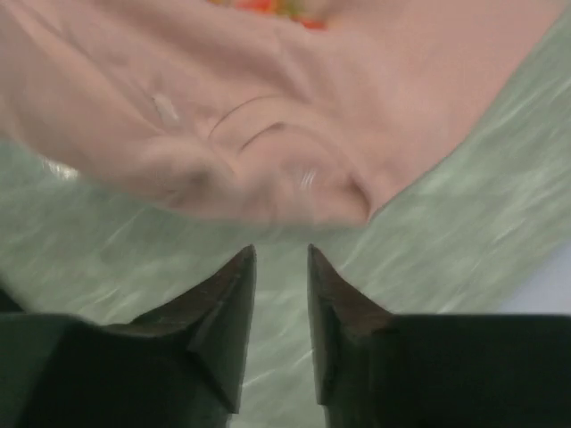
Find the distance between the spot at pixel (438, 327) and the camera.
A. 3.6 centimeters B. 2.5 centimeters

A

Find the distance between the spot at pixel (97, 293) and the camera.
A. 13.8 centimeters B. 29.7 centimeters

B

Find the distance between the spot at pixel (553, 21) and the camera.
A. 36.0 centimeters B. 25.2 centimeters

A

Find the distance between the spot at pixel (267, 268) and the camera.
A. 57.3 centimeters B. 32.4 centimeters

B

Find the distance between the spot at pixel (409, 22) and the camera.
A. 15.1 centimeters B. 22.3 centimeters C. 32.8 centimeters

C

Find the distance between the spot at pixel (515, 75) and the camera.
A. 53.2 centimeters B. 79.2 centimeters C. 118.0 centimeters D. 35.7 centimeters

D

